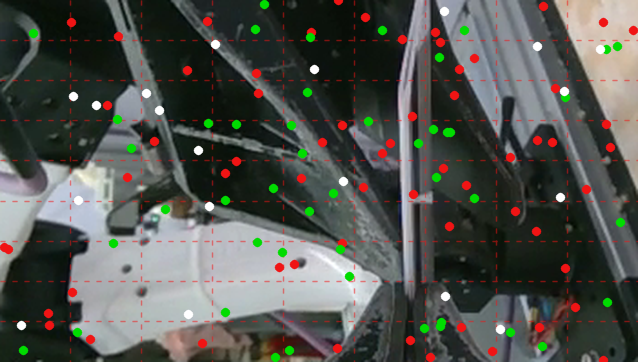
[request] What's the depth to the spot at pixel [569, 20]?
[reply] 57.0 centimeters
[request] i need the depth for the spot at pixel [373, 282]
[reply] 49.1 centimeters
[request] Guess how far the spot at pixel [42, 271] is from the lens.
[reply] 51.0 centimeters
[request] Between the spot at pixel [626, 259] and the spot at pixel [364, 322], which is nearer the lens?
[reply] the spot at pixel [364, 322]
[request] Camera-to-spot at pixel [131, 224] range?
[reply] 54.1 centimeters
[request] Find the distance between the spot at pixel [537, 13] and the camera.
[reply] 62.8 centimeters
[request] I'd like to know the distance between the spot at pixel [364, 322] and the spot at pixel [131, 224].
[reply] 44.1 centimeters
